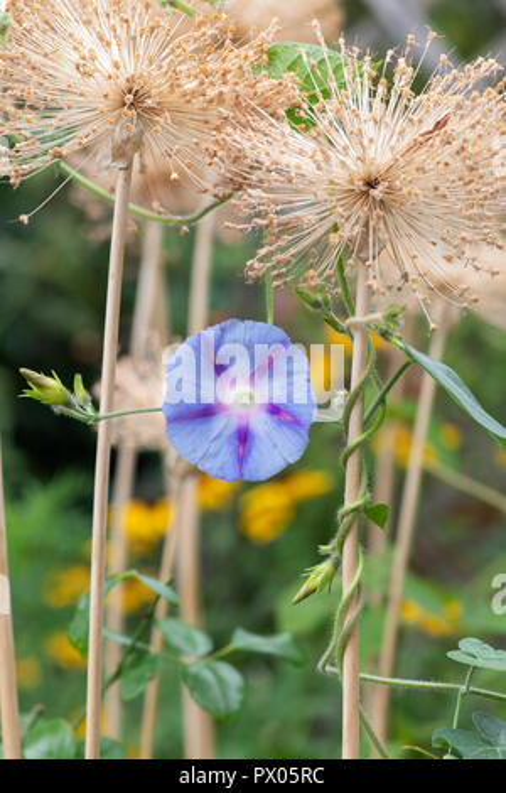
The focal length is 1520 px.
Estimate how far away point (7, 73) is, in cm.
71.2
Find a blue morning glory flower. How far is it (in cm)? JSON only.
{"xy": [240, 400], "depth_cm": 67.5}
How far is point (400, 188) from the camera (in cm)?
67.1
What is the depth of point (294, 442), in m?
0.66
